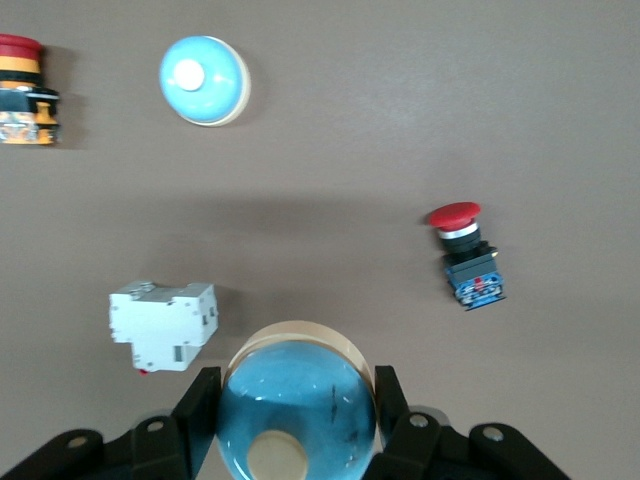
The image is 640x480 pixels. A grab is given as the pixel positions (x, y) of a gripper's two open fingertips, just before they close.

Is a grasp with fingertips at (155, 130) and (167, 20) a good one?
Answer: No

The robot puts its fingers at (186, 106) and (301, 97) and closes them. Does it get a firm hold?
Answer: No

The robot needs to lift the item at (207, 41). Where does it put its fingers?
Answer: [[189, 135], [230, 30]]

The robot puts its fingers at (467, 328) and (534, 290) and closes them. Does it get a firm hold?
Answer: No

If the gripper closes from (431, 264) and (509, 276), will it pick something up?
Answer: Yes

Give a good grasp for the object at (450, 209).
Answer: [[427, 263], [501, 239]]

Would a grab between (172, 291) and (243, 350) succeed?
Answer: No

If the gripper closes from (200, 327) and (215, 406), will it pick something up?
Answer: No

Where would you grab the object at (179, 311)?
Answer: [[184, 276], [195, 361]]

